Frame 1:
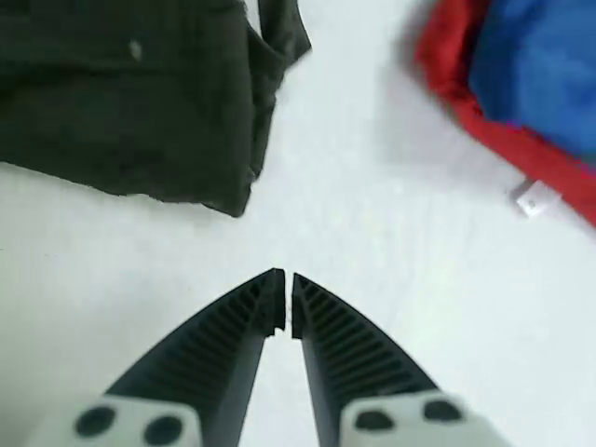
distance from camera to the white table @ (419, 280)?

about 20.5 cm

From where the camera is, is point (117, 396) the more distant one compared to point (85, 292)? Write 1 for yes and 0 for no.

0

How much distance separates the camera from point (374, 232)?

about 20.0 cm

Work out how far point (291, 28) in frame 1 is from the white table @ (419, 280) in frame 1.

about 12.9 cm

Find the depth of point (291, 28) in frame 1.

about 17.6 cm

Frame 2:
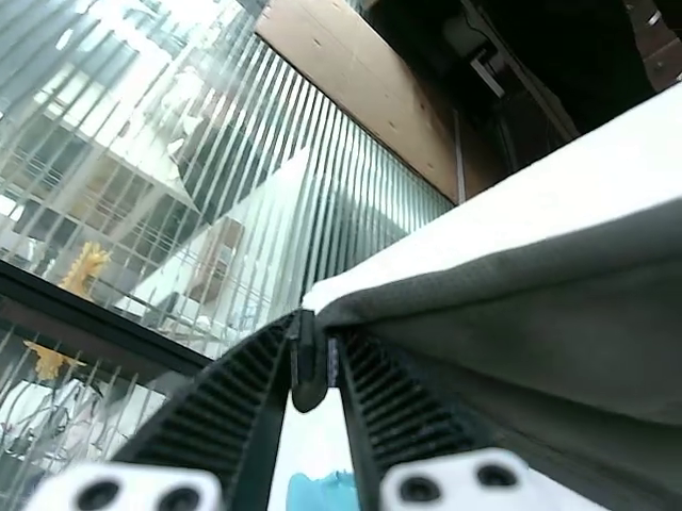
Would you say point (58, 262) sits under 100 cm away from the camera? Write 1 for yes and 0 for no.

1

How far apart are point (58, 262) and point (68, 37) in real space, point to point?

about 46.3 cm

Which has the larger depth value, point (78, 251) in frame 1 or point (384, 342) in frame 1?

point (78, 251) in frame 1

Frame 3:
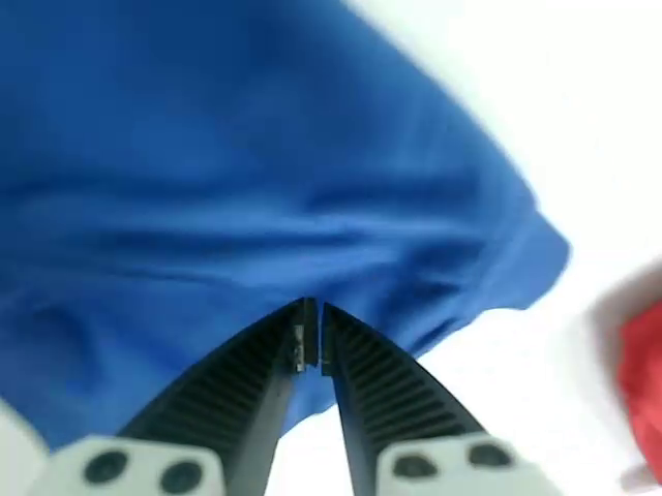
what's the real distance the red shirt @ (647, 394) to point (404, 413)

about 11.5 cm

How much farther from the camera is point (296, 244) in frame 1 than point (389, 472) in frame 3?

12.7 cm

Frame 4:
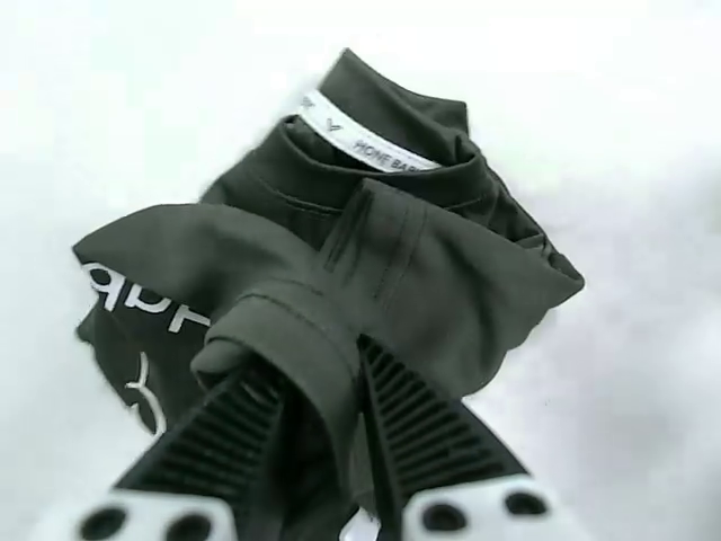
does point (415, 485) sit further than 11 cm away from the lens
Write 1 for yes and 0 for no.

0

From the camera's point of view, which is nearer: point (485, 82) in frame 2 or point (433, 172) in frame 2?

point (433, 172) in frame 2

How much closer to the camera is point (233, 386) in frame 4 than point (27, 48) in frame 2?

75.3 cm

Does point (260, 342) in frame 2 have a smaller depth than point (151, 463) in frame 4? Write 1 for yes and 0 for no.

0

